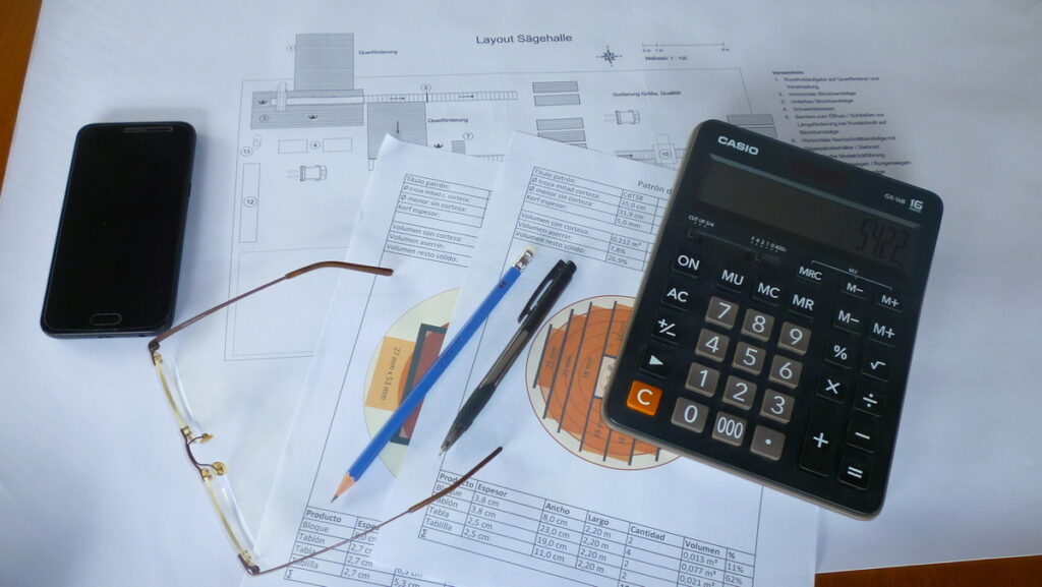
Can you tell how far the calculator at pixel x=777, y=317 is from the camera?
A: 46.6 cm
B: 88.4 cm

A

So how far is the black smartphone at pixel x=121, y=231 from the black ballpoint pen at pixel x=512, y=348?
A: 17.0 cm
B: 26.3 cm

B

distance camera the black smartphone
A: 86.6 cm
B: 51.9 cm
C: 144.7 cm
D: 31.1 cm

B

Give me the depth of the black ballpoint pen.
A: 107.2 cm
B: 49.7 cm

B

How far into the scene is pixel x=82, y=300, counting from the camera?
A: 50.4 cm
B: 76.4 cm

A

